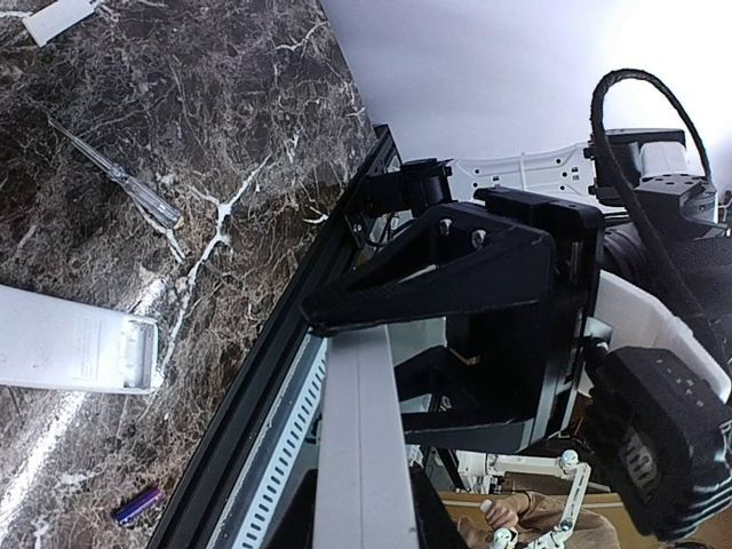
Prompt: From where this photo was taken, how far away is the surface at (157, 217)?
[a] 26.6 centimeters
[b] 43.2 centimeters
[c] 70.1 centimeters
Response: a

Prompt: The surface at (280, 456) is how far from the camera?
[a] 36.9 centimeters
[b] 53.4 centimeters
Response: a

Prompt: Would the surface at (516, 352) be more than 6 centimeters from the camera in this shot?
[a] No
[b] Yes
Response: b

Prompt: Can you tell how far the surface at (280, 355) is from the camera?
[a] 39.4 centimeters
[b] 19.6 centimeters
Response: a

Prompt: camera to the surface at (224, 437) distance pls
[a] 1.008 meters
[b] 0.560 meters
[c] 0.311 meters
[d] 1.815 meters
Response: c

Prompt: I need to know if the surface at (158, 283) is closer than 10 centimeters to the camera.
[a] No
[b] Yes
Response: a

